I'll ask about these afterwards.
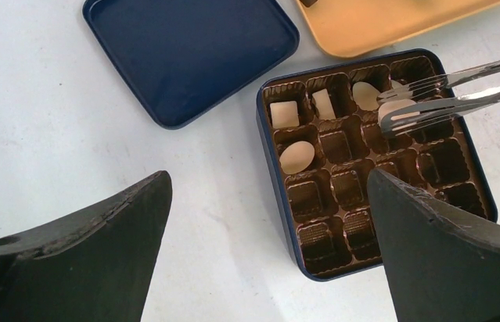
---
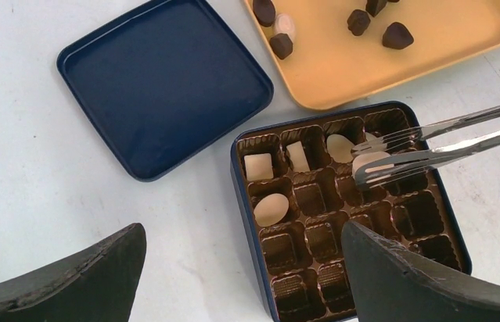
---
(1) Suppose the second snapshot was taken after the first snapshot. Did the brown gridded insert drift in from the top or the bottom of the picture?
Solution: The top.
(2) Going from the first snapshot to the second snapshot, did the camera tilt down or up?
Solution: Up.
